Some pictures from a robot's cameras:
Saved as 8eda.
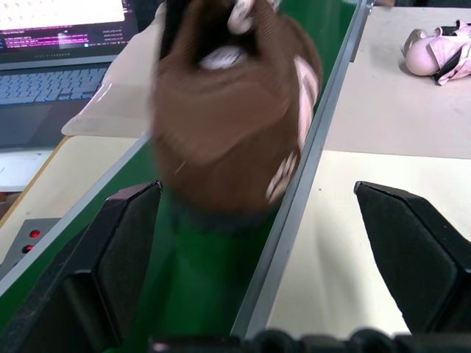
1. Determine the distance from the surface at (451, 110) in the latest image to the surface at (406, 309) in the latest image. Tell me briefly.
I get 29.1 cm.
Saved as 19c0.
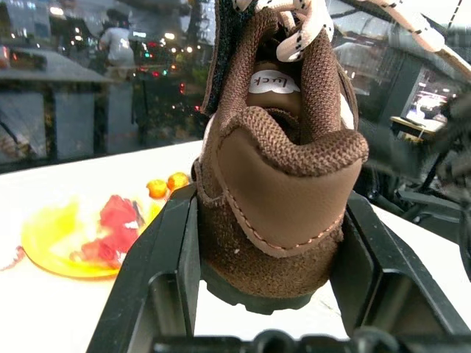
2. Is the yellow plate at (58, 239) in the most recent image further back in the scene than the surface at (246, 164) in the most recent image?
Yes.
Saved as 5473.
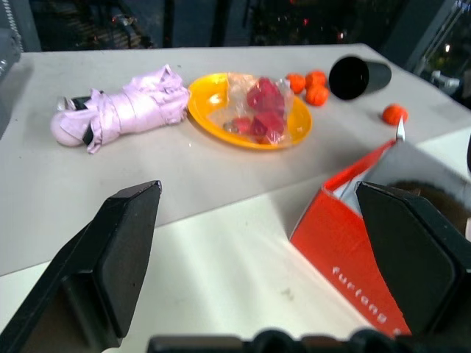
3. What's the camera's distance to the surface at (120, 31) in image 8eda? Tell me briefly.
47.4 cm, roughly.
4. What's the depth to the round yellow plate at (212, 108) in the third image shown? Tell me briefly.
43.7 cm or so.
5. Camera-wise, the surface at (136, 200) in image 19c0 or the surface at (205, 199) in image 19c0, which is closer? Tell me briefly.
Should be the surface at (205, 199) in image 19c0.
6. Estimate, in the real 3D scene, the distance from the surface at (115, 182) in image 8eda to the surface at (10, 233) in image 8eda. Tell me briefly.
I get 8.9 cm.
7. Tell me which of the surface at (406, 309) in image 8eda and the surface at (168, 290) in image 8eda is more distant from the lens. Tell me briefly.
Probably the surface at (168, 290) in image 8eda.
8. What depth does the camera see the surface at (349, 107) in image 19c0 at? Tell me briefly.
It's 8.5 cm away.
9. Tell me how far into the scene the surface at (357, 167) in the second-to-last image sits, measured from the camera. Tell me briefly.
About 6.1 cm.
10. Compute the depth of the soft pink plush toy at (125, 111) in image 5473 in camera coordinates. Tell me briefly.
Approximately 33.7 cm.
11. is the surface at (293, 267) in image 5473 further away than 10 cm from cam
Yes.
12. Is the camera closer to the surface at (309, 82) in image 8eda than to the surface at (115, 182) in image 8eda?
Yes.
